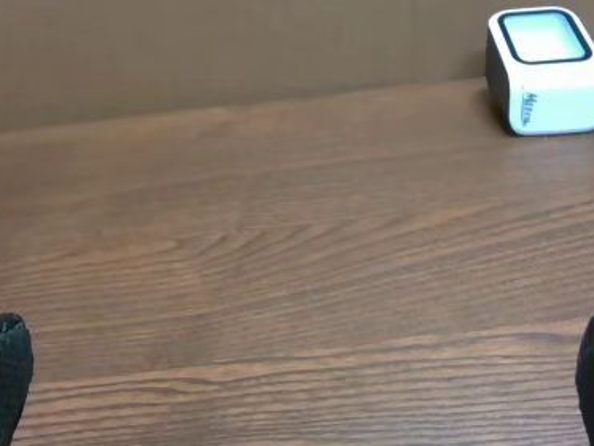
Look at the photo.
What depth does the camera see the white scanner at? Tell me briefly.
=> 45.8 cm from the camera.
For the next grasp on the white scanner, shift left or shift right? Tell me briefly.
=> Right.
